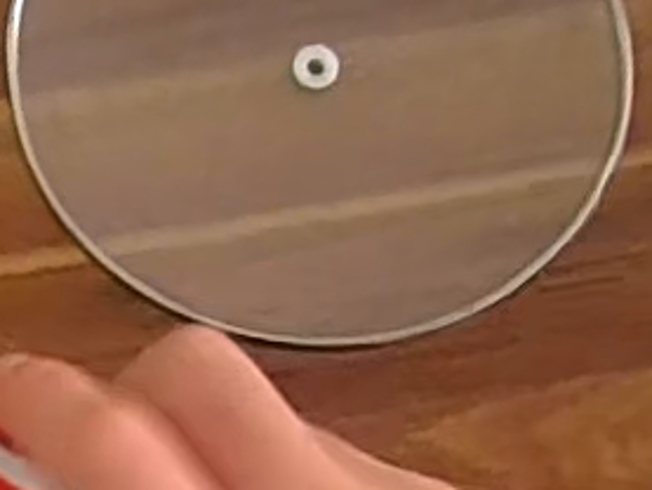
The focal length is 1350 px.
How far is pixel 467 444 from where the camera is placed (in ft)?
1.103

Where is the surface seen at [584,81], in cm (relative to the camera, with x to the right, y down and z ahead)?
(6.8, -4.3, 36.2)

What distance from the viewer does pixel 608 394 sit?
1.128 ft

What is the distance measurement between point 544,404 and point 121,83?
0.456ft

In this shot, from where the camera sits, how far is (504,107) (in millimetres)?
362

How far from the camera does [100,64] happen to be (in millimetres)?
363

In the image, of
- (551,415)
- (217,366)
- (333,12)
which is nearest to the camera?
(217,366)

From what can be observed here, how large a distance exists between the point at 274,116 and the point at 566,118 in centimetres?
7.7

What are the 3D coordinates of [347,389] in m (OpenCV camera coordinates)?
(0.005, 0.036, 0.339)

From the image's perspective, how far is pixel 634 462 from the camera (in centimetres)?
33.9

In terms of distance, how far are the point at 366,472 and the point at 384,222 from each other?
11.6cm

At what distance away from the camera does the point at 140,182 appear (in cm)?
35.2

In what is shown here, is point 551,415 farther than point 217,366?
Yes

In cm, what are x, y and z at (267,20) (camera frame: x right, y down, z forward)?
(-1.6, -6.3, 37.5)

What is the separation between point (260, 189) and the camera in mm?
356

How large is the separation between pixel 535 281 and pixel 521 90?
0.178 feet

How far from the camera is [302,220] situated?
35.4 centimetres

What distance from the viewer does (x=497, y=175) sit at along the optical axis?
35.5cm

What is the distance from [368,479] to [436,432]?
3.68 inches

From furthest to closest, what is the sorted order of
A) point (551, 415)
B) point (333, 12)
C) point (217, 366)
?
point (333, 12) → point (551, 415) → point (217, 366)

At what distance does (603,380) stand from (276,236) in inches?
3.53
